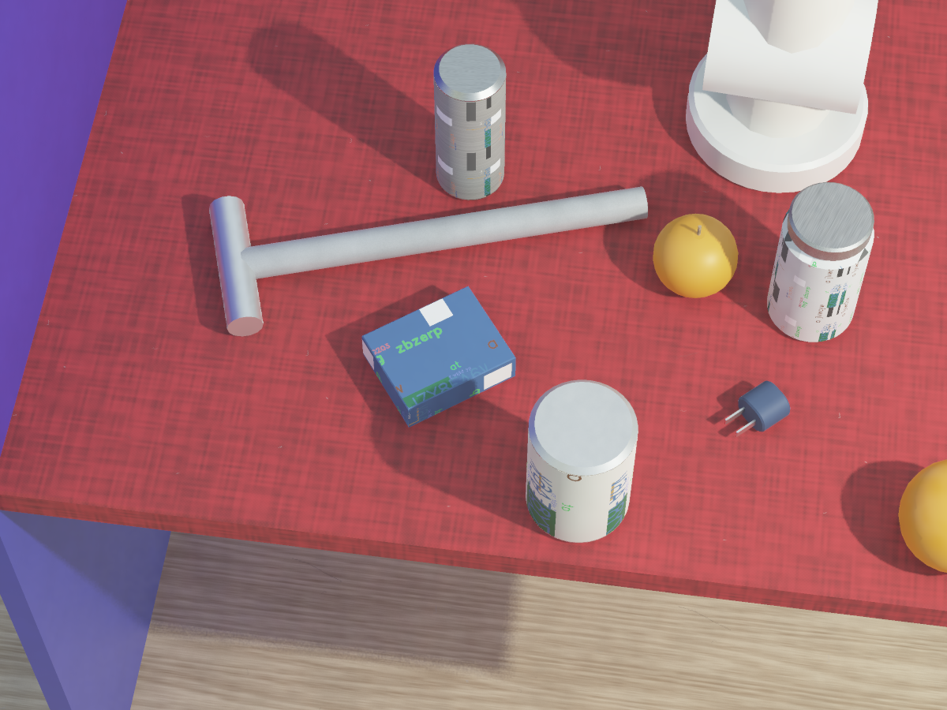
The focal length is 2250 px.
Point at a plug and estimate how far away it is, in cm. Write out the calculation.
Pixel: (761, 407)
Edges: (745, 394), (767, 429)
Size in the image = sqrt((767 - 745)^2 + (429 - 394)^2) = 41 px
True size: about 3.0 cm
Distance from the camera = focal length * true size / size in the image = 2250 * 3.0 / 41 = 164.6 cm
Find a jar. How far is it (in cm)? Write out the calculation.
Pixel: (821, 262)
Edges: (777, 253), (865, 271)
Size in the image = sqrt((865 - 777)^2 + (271 - 253)^2) = 90 px
True size: about 6.4 cm
Distance from the camera = focal length * true size / size in the image = 2250 * 6.4 / 90 = 160.0 cm
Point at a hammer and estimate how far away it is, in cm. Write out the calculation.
Pixel: (391, 241)
Edges: (218, 268), (646, 204)
Size in the image = sqrt((646 - 218)^2 + (268 - 204)^2) = 433 px
True size: about 32.8 cm
Distance from the camera = focal length * true size / size in the image = 2250 * 32.8 / 433 = 170.4 cm
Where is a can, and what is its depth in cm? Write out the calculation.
Pixel: (580, 460)
Edges: (527, 459), (634, 463)
Size in the image = sqrt((634 - 527)^2 + (463 - 459)^2) = 107 px
True size: about 7.2 cm
Distance from the camera = focal length * true size / size in the image = 2250 * 7.2 / 107 = 151.4 cm
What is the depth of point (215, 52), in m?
1.82
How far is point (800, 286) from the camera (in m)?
1.61
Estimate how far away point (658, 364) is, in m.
1.67
